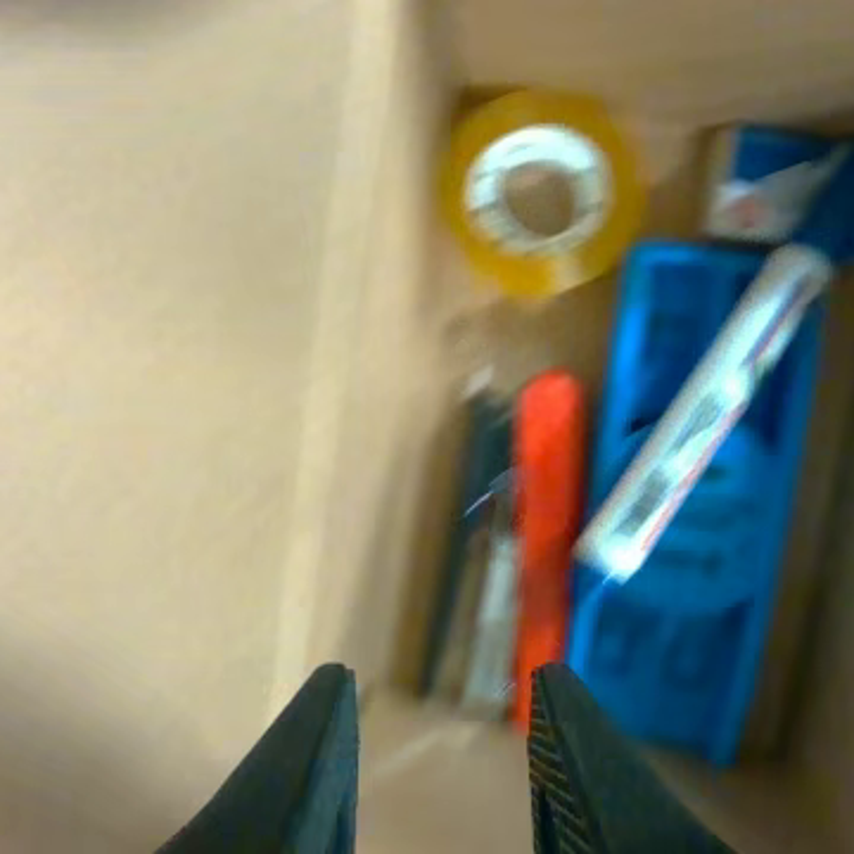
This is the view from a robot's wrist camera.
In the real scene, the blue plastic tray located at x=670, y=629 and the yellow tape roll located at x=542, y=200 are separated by 0.13 m, point to point.
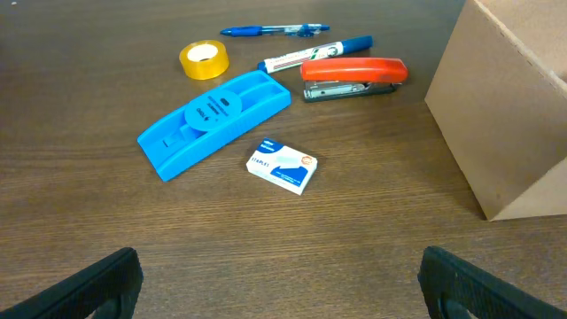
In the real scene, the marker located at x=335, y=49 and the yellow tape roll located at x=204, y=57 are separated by 0.15 m, point to point.
